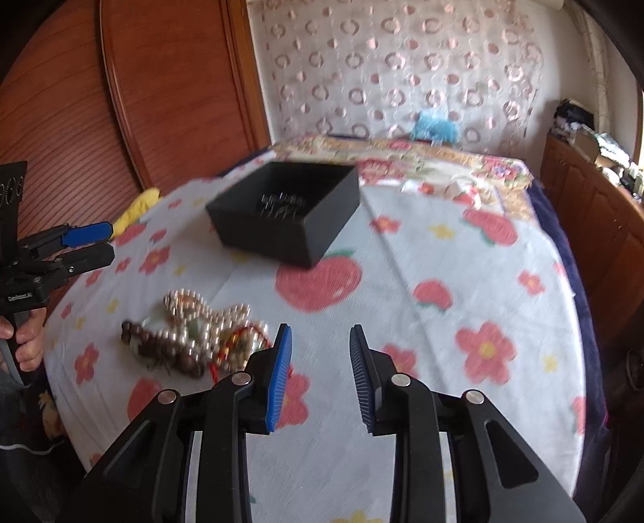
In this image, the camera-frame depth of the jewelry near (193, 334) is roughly 17 centimeters.
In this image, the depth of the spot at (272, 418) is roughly 6 centimeters.
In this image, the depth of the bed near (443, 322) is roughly 17 centimeters.
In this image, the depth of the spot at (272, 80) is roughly 172 centimeters.
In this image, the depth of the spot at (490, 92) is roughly 113 centimeters.
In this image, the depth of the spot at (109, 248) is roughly 14 centimeters.
